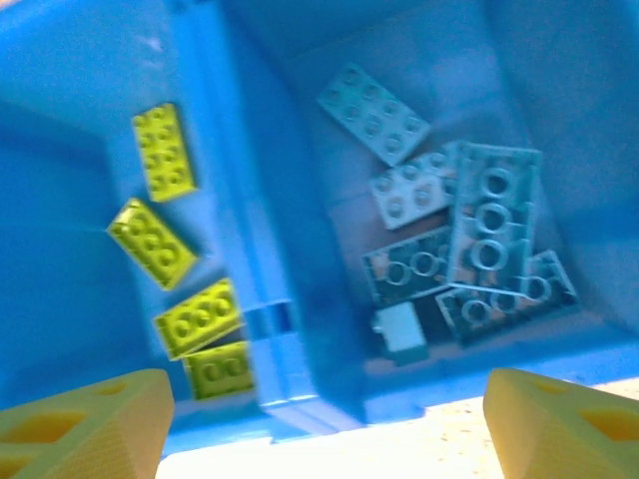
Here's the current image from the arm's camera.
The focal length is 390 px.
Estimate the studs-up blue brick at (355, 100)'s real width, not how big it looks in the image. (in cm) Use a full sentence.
The studs-up blue brick at (355, 100) measures 3.2 cm across.
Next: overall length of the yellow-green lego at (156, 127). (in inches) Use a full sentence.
The true length of the yellow-green lego at (156, 127), not its pixel size, is 2.6 in.
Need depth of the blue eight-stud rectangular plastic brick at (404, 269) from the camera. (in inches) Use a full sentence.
From the viewpoint of this photo, the blue eight-stud rectangular plastic brick at (404, 269) is 8.9 in away.
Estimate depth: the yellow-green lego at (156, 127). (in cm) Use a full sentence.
The yellow-green lego at (156, 127) appears at a camera distance of 27.3 cm.
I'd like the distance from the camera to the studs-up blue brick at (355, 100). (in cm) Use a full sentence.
Along the camera's viewing axis, the studs-up blue brick at (355, 100) is 24.0 cm out.
